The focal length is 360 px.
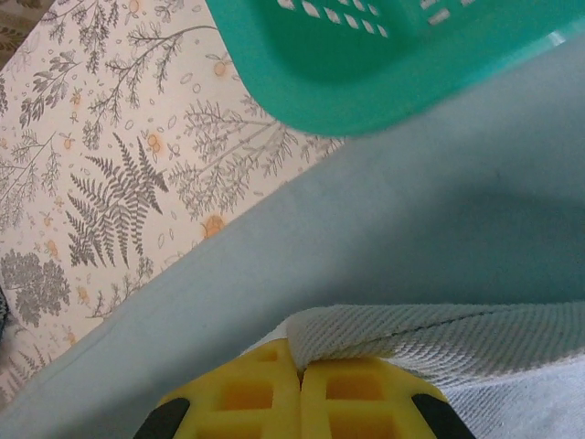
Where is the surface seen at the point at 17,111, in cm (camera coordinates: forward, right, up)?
(33.9, -26.6, 10.4)

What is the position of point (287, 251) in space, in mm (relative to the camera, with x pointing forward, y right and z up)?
(227, -5, -20)

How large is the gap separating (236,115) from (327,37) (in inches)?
4.80

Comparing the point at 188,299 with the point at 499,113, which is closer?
the point at 499,113

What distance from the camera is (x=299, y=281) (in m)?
0.227

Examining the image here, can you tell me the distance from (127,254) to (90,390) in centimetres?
17.6

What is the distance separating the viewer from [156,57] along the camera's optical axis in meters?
0.249

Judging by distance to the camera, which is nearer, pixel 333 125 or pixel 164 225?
pixel 333 125

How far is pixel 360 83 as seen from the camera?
0.088 metres

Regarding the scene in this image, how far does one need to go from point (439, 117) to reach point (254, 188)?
0.381ft

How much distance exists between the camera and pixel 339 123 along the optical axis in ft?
0.292

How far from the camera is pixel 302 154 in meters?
0.211

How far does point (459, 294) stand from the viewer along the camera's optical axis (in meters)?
0.184

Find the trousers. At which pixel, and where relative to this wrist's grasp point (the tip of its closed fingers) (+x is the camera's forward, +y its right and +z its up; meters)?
[402,334], offset (-0.004, 0.026, 0.007)

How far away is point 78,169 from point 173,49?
14.7cm

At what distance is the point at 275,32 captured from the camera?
9.8 centimetres

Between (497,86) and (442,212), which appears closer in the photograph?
(497,86)

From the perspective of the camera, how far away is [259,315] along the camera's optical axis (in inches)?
9.69
